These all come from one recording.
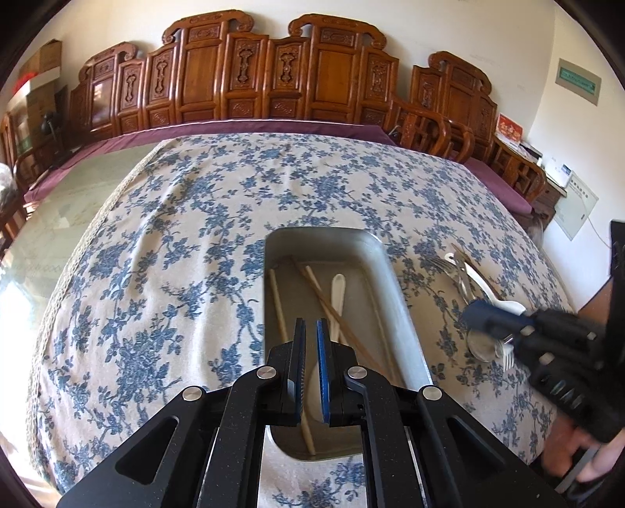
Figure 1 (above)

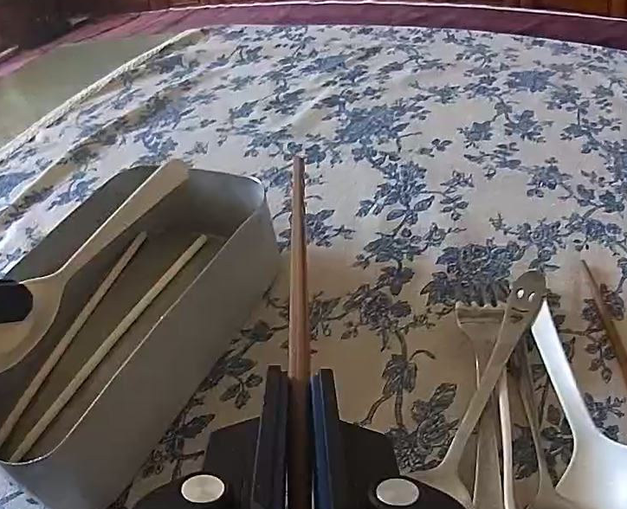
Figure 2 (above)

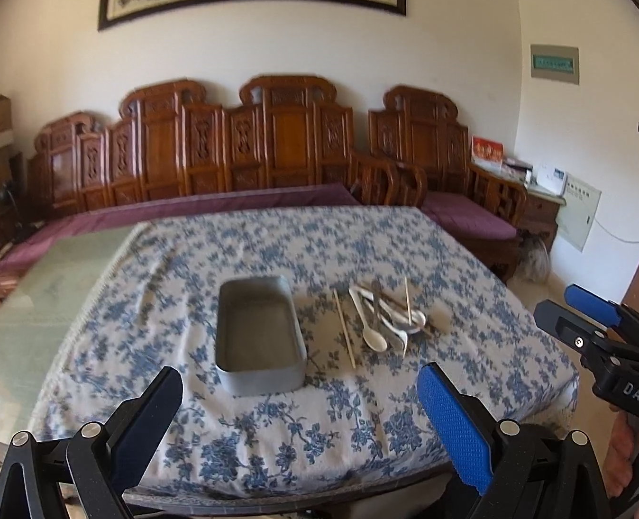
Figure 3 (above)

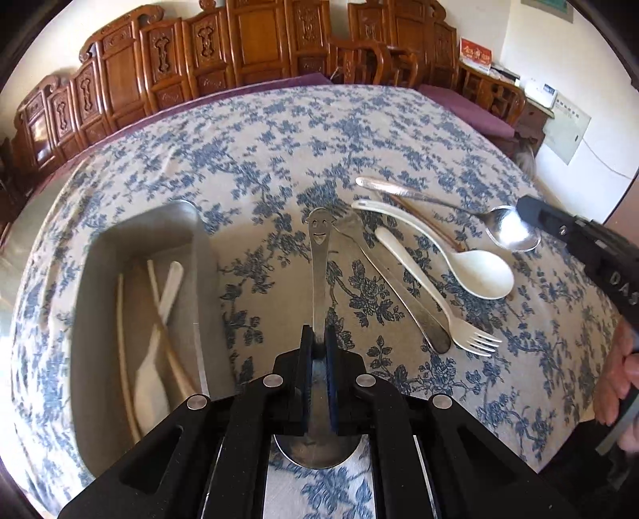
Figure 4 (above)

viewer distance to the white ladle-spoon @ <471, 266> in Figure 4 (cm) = 19.5
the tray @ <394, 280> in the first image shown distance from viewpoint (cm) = 21.6
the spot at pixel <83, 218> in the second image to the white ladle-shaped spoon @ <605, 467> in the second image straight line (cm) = 32.1
